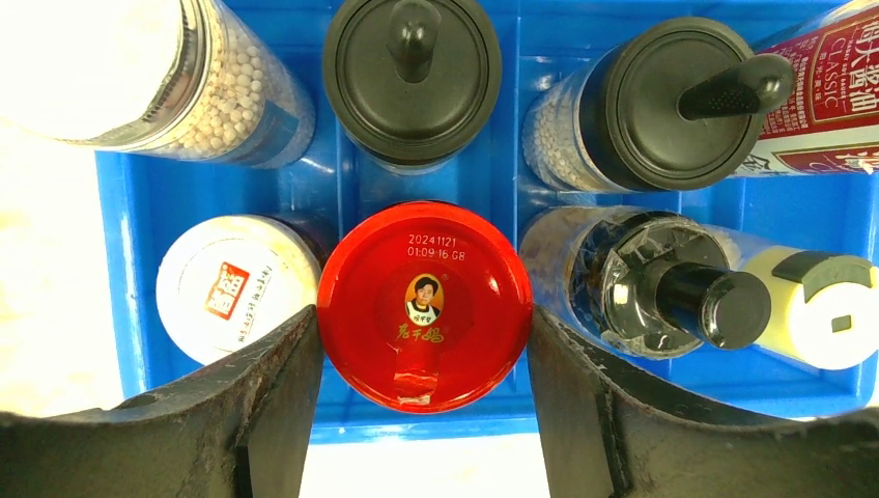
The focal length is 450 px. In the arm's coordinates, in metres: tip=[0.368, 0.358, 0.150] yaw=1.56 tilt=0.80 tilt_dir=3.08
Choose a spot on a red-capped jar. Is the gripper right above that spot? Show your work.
Red-capped jar: pixel (425, 289)
Spot straight below the gripper: (427, 313)
Error right in the picture ~ -0.001 m
Error up in the picture ~ 0.011 m
Picture right, in the arm's axes = (cos(yaw), sin(yaw)) = (cos(1.56), sin(1.56)) = (0.011, 1.000)
Picture up, in the arm's axes = (-sin(yaw), cos(yaw)) = (-1.000, 0.011)
Move = error right * picture right + error up * picture up = -0.001 * (0.011, 1.000) + 0.011 * (-1.000, 0.011) = (-0.011, -0.001) m
Target = tip + move = (0.368, 0.358) + (-0.011, -0.001) = (0.357, 0.357) m
Length of the move = sqrt((-0.011)**2 + (-0.001)**2) = 0.011 m
Lined up (within 0.02 m)? 0.011 < 0.02, so yes
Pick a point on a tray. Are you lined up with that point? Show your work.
Tray: pixel (816, 213)
Spot straight below the gripper: (427, 313)
Error right in the picture ~ 0.206 m
Error up in the picture ~ 0.036 m
Picture right, in the arm's axes = (cos(yaw), sin(yaw)) = (cos(1.56), sin(1.56)) = (0.011, 1.000)
Picture up, in the arm's axes = (-sin(yaw), cos(yaw)) = (-1.000, 0.011)
Move = error right * picture right + error up * picture up = 0.206 * (0.011, 1.000) + 0.036 * (-1.000, 0.011) = (-0.034, 0.206) m
Target = tip + move = (0.368, 0.358) + (-0.034, 0.206) = (0.334, 0.564) m
Length of the move = sqrt((-0.034)**2 + 0.206**2) = 0.209 m
Lined up (within 0.02 m)? 0.209 >= 0.02, so no
